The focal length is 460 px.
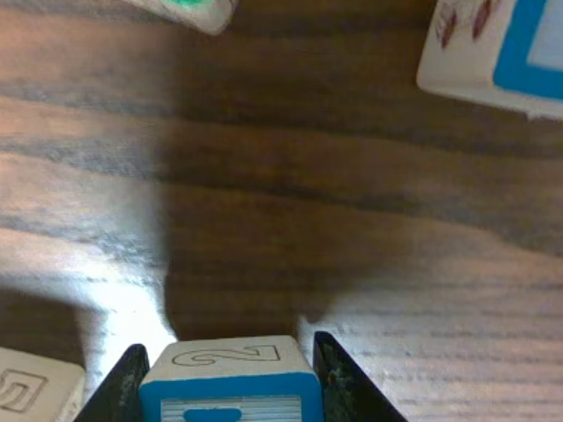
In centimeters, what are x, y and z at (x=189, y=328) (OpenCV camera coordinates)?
(-2.2, 2.8, 10.7)

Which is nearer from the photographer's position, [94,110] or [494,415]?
[94,110]

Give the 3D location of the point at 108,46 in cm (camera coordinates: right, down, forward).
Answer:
(-3.5, -3.4, 9.0)

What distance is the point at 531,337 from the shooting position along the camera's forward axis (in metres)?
0.11

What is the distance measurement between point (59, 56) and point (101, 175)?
0.03m

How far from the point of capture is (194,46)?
92mm

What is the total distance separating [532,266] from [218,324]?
7.0 cm

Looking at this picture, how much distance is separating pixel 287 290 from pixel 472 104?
2.15 inches

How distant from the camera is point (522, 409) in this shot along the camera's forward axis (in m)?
0.12

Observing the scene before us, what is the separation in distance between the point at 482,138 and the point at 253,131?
0.05 m

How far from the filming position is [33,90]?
9.1cm

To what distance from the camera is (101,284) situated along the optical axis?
0.10 metres

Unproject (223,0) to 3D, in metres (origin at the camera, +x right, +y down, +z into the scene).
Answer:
(-0.010, -0.034, 0.074)

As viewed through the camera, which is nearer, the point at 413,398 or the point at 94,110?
the point at 94,110

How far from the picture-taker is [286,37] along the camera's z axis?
0.09 meters

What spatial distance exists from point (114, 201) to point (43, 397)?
46 mm

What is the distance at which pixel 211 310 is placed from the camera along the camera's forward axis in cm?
10.6

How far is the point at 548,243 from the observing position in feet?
0.35

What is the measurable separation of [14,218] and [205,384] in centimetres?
6.0

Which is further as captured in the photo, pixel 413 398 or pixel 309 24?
pixel 413 398

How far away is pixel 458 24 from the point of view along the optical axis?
8.1 cm
